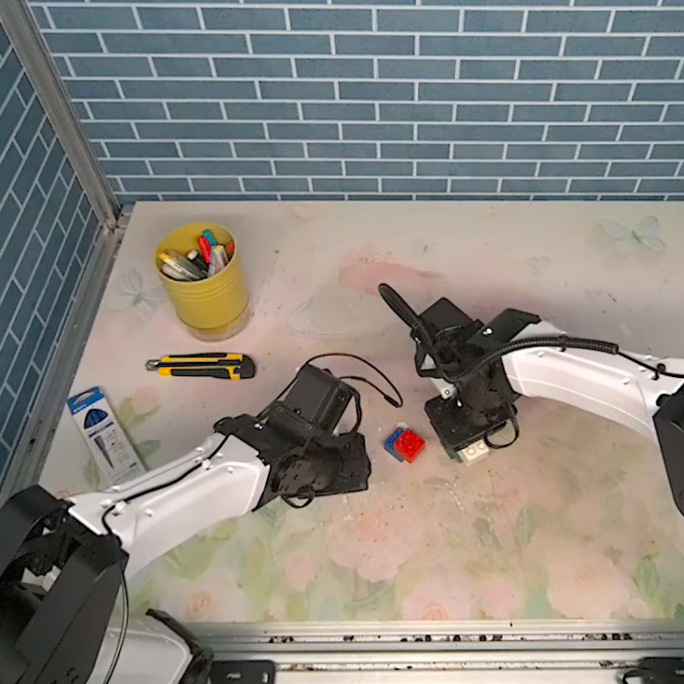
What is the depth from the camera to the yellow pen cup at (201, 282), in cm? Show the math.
Edges: (191, 224), (211, 341)
Physical size ≈ 17.8 cm
Apparent size = √((211 - 191)² + (341 - 224)²) = 119 px
Focal length ≈ 690 px
Depth = focal length × physical size / apparent size = 690 × 17.8 / 119 = 103.2 cm
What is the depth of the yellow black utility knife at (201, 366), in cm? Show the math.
Edges: (144, 366), (258, 366)
Physical size ≈ 17.1 cm
Apparent size = 258 - 144 = 114 px
Depth = focal length × physical size / apparent size = 690 × 17.1 / 114 = 103.5 cm
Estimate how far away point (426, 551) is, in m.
0.859
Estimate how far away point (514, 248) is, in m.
1.190
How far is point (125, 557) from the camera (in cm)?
44.2
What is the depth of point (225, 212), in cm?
123.4
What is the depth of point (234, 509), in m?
0.597
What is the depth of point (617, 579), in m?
0.839
